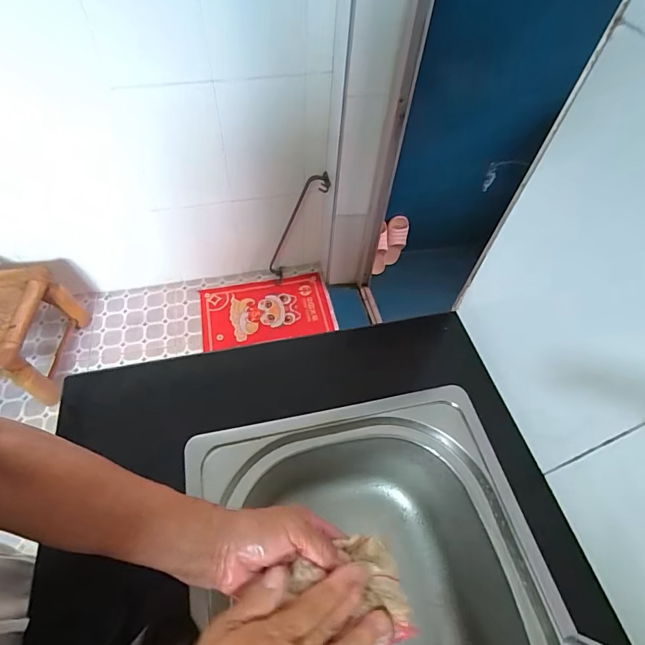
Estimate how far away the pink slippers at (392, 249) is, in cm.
167.1
